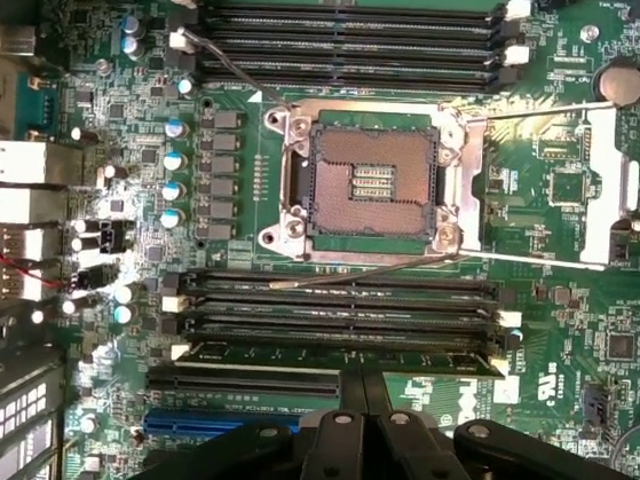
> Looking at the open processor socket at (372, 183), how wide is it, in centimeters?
8.6 cm
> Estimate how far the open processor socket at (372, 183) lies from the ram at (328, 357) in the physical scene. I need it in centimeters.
8.1 cm
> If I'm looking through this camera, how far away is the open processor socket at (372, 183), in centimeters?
21.2 cm
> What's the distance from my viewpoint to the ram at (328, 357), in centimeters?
19.5 cm
